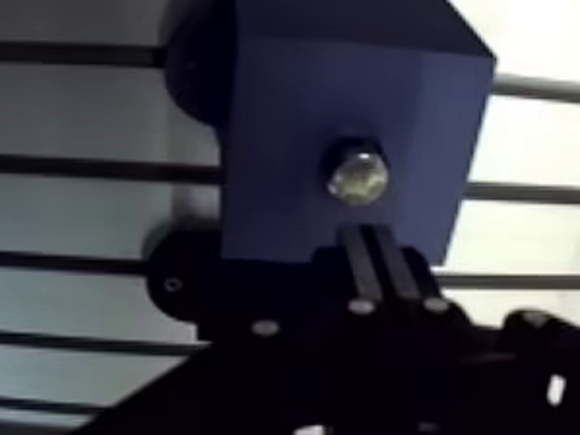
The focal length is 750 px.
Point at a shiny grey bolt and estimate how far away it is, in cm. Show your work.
Pixel: (357, 177)
Opposite edges: (346, 202), (373, 149)
Size in the image = sqrt((373 - 346)**2 + (202 - 149)**2) = 59 px
Actual size ~ 1.8 cm
Depth = focal length * actual size / size in the image = 750 * 1.8 / 59 = 22.9 cm
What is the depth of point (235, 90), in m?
0.205
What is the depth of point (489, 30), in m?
0.269
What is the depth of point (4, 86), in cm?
27.9
